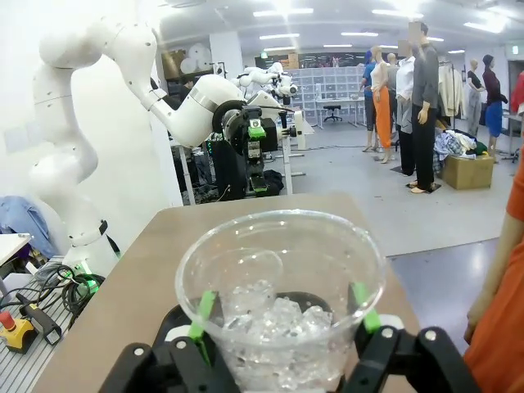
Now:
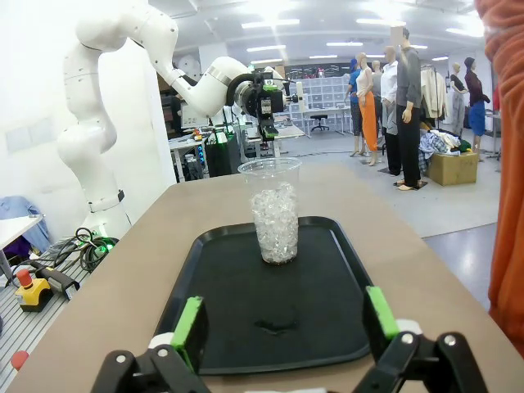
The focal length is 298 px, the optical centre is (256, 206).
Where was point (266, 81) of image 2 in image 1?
[252, 122]
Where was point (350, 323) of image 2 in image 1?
out of view
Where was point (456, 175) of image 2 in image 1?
[470, 179]
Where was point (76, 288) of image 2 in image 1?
[58, 333]
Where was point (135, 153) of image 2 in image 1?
[133, 156]
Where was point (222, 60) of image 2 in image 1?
[208, 79]
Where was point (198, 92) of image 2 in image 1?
[179, 119]
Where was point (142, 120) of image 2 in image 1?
[140, 122]
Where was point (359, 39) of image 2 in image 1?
[375, 30]
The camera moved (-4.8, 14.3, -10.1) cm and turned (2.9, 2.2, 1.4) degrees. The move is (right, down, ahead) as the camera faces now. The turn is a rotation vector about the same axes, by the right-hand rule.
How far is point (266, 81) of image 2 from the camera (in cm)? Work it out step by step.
Match in image 1: (252, 122)
Lens distortion: too large to triangulate
Depth: about 56.5 cm
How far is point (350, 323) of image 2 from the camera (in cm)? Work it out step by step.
Match in image 1: out of view, so can't triangulate
Depth: about 28.4 cm
